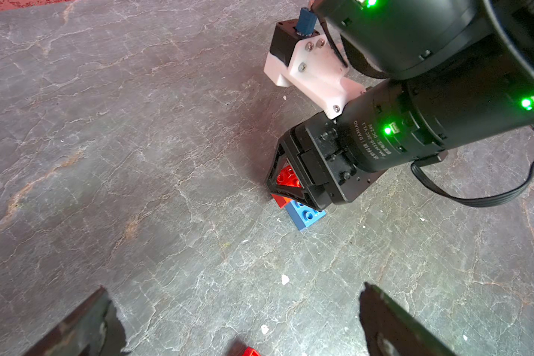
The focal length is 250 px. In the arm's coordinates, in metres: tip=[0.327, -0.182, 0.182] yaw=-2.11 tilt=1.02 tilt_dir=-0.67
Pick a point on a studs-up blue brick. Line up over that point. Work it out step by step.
Studs-up blue brick: at (303, 215)
Going straight down, the gripper lands at: (199, 309)
Gap right in the image ≈ 0.109 m
Gap up in the image ≈ 0.087 m
Image right, in the arm's axes = (cos(yaw), sin(yaw)) = (cos(-2.11), sin(-2.11)) = (-0.513, -0.858)
Image up, in the arm's axes = (-sin(yaw), cos(yaw)) = (0.858, -0.513)
Move = gap right × image right + gap up × image up = 0.109 × (-0.513, -0.858) + 0.087 × (0.858, -0.513) = (0.019, -0.138) m
Goal = tip + move = (0.327, -0.182) + (0.019, -0.138) = (0.346, -0.320) m
Length of the move = √(0.019² + (-0.138)²) = 0.139 m
Lined up already (within 0.02 m)? 0.139 ≥ 0.02, so no
